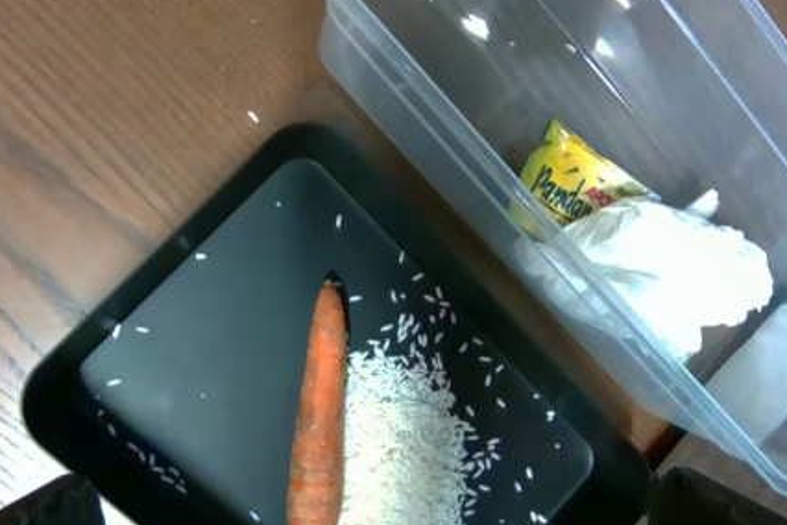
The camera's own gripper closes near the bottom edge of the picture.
Q: Is the target, the black tray located at (157, 403), left or right of where the fingers are?
(A) left (B) right
A: (A)
